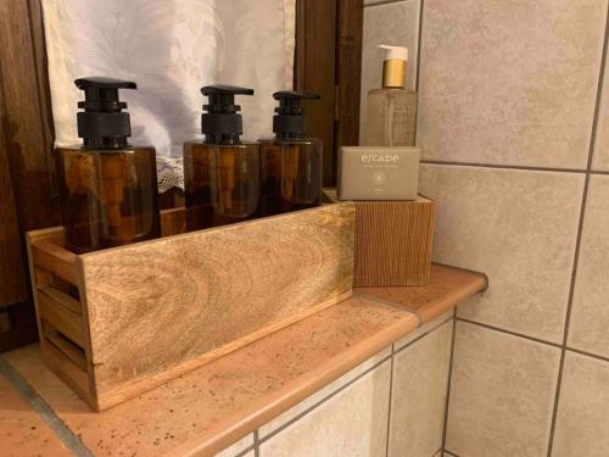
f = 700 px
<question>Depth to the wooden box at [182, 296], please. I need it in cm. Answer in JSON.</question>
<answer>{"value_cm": 59.0}</answer>
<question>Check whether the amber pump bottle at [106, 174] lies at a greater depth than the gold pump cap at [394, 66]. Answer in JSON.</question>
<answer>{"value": false}</answer>
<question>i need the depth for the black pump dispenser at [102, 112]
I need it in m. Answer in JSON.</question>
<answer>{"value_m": 0.578}</answer>
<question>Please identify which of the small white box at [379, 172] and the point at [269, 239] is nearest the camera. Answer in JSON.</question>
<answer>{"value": "point at [269, 239]"}</answer>
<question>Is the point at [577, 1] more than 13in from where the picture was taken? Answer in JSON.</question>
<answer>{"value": true}</answer>
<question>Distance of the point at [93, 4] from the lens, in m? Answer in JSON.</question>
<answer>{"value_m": 0.669}</answer>
